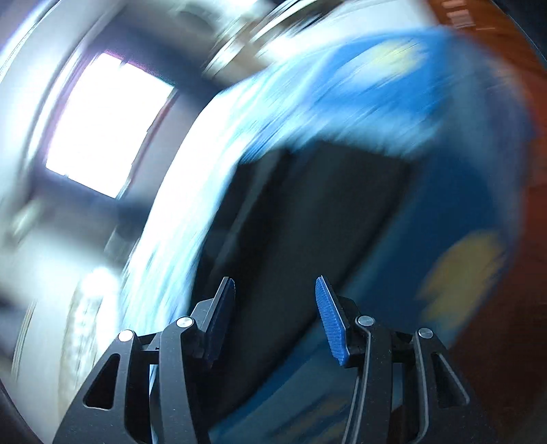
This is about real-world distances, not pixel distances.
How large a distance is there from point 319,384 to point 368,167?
0.205 metres

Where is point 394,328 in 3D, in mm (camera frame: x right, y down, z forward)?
(86, 73, 125)

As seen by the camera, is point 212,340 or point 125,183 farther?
point 125,183

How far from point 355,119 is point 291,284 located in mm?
208

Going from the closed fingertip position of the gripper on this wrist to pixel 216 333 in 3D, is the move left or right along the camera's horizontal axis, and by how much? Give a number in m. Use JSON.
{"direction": "left", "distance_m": 0.029}

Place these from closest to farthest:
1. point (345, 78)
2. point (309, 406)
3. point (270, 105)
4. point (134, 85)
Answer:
point (309, 406), point (345, 78), point (270, 105), point (134, 85)

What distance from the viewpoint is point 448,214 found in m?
0.121

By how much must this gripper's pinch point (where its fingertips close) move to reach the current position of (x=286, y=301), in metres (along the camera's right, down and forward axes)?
(0.007, 0.033, 0.066)

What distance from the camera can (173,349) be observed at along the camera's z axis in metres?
0.060

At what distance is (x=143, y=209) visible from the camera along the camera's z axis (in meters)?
2.654

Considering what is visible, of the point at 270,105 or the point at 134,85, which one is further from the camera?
the point at 134,85

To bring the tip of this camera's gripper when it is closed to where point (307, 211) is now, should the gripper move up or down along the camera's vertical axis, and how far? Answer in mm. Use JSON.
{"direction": "up", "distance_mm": 55}

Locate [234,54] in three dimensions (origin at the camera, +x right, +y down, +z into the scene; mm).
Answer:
(-439, -1763, 1543)

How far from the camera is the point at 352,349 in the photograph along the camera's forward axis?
68 mm

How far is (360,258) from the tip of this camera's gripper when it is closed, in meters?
0.079

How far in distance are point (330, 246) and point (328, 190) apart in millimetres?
63

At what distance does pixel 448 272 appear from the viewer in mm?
109

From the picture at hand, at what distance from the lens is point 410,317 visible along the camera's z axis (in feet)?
0.390

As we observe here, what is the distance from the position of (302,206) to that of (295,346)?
147 mm

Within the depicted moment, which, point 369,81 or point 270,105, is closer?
point 369,81

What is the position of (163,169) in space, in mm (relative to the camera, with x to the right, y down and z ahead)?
(-1641, -849, 2634)

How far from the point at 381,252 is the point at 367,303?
0.042 metres

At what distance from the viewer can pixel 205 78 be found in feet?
7.392

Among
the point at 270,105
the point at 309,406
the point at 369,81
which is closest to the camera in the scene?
the point at 309,406

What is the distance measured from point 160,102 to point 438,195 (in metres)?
3.273

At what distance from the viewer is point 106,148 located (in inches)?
83.69

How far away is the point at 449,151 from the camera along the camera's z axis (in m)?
0.128
